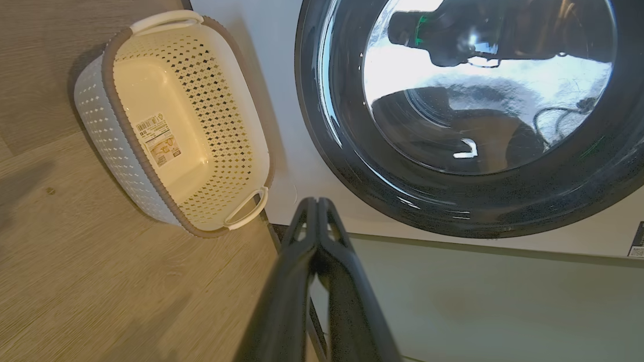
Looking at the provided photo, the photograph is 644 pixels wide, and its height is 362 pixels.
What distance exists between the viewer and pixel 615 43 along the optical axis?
308 mm

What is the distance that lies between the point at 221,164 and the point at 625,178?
61.4 centimetres

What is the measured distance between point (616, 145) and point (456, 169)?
7.34 inches

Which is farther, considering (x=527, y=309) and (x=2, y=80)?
(x=527, y=309)

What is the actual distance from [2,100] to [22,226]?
0.15 meters

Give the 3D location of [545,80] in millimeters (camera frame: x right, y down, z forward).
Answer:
(288, -129, 357)

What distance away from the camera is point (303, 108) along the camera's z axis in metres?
0.47

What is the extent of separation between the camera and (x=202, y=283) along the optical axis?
0.58m

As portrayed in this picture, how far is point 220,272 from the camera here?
61.6cm

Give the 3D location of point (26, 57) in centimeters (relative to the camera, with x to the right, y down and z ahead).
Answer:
(-37.5, -15.6, 32.4)

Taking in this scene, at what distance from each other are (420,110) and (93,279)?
21.61 inches

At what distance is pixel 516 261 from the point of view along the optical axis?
492 mm

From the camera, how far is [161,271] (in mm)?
496

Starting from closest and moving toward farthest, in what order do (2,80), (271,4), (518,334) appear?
(2,80), (271,4), (518,334)

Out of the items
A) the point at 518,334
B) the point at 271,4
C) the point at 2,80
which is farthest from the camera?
the point at 518,334

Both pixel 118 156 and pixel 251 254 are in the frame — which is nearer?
pixel 118 156

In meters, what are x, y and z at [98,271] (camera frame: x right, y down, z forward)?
(-0.330, 0.134, 0.408)

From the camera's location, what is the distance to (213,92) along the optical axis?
1.643 feet

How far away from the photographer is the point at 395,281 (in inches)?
25.38

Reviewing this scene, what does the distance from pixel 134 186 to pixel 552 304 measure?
27.84 inches

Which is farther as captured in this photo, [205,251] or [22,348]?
[205,251]

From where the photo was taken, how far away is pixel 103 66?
289 millimetres

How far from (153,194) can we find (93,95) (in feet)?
0.45
